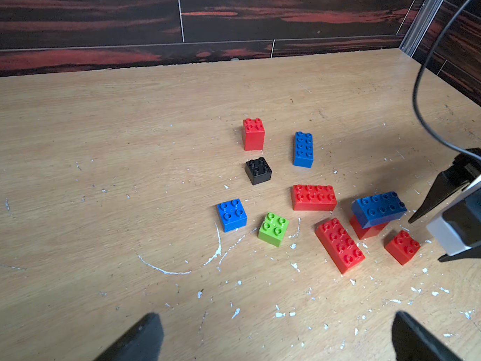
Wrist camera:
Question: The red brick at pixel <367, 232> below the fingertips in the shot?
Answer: No

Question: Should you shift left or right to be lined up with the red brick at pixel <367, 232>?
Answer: Right

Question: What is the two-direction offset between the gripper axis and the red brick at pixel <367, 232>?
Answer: 13 centimetres right, 11 centimetres down

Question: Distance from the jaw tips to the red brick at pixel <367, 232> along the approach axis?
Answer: ~20 centimetres

